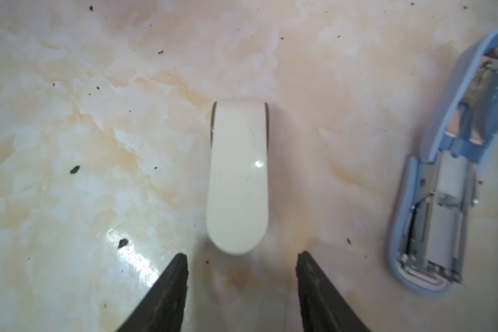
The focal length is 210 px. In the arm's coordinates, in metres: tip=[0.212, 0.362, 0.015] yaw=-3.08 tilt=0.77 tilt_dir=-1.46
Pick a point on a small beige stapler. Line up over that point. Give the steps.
Small beige stapler: pixel (236, 203)
Where the gripper would land: (239, 259)
Offset right in the picture ≈ 0.001 m
Offset up in the picture ≈ 0.023 m
Picture right, in the arm's axes = (cos(yaw), sin(yaw)) = (cos(-3.08), sin(-3.08)) = (-0.998, -0.062)
Picture up, in the arm's axes = (-sin(yaw), cos(yaw)) = (0.062, -0.998)
Move = offset right × picture right + offset up × picture up = 0.001 × (-0.998, -0.062) + 0.023 × (0.062, -0.998) = (0.000, -0.023) m
Target = tip + move = (0.212, 0.362) + (0.000, -0.023) = (0.212, 0.339) m
Distance to move = √(0.000² + (-0.023)²) = 0.023 m
Lined up before moving (within 0.02 m)? 0.023 ≥ 0.02, so no
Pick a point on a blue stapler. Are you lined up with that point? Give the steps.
Blue stapler: pixel (488, 97)
Where the gripper would land: (239, 259)
Offset right in the picture ≈ 0.118 m
Offset up in the picture ≈ 0.068 m
Picture right, in the arm's axes = (cos(yaw), sin(yaw)) = (cos(-3.08), sin(-3.08)) = (-0.998, -0.062)
Picture up, in the arm's axes = (-sin(yaw), cos(yaw)) = (0.062, -0.998)
Move = offset right × picture right + offset up × picture up = 0.118 × (-0.998, -0.062) + 0.068 × (0.062, -0.998) = (-0.114, -0.075) m
Target = tip + move = (0.212, 0.362) + (-0.114, -0.075) = (0.098, 0.287) m
Distance to move = √((-0.114)² + (-0.075)²) = 0.136 m
Lined up (within 0.02 m)? 0.136 ≥ 0.02, so no
